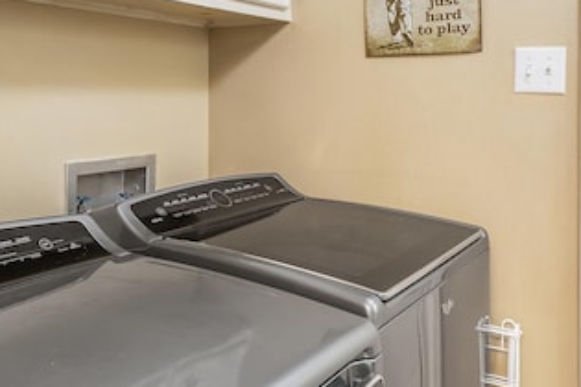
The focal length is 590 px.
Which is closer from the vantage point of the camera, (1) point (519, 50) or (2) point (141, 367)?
(2) point (141, 367)

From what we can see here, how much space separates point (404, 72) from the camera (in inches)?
64.1

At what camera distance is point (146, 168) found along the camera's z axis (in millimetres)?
1719

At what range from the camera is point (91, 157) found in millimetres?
1544

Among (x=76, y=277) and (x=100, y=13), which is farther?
(x=100, y=13)

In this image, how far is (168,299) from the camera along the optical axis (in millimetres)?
949

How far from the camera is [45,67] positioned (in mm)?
1405

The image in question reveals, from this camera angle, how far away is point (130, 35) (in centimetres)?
163

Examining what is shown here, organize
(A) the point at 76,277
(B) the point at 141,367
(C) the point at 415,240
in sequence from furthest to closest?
(C) the point at 415,240 > (A) the point at 76,277 > (B) the point at 141,367

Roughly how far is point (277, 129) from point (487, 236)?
2.23 ft

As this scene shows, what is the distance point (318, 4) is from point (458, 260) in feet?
2.77

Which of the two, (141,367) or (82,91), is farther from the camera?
(82,91)

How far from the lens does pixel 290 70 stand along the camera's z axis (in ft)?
5.90

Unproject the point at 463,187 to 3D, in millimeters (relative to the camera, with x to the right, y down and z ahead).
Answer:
(451, -23, 1603)

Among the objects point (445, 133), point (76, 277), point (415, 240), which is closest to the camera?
point (76, 277)

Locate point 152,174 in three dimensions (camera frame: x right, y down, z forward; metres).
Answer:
(-0.41, -0.06, 1.74)

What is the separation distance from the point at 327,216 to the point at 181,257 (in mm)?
462

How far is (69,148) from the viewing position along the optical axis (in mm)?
1484

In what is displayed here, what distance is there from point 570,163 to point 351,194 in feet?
1.89

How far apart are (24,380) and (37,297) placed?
29cm

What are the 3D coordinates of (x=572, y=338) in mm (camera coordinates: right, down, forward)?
(671, 337, 1532)

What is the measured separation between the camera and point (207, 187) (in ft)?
5.13

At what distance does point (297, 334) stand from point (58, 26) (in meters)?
1.03
